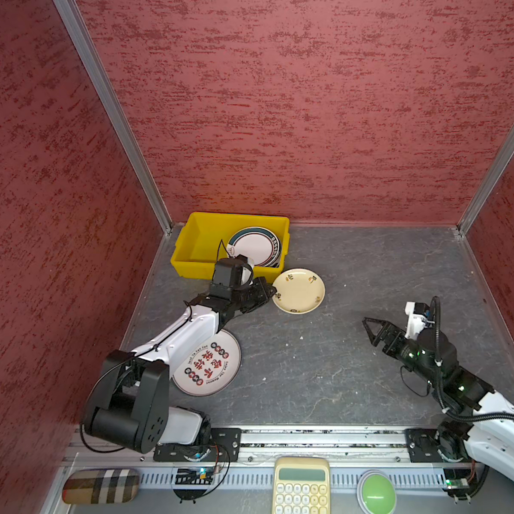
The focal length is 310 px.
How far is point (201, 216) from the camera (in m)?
1.162
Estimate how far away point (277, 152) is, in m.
1.028
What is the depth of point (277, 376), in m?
0.863
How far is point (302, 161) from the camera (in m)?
1.051
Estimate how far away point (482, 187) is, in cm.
112.4
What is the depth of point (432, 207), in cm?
121.7
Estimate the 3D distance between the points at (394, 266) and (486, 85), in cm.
60.7
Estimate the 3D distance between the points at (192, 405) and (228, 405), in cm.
9.3
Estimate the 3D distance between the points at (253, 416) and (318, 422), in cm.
16.7
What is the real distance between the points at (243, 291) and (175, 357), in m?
0.276
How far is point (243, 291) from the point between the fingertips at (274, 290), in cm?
14.6
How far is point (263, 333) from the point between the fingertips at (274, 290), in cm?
15.6
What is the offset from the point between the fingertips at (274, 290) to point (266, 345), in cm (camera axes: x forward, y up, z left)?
3.2, -16.8, 2.7
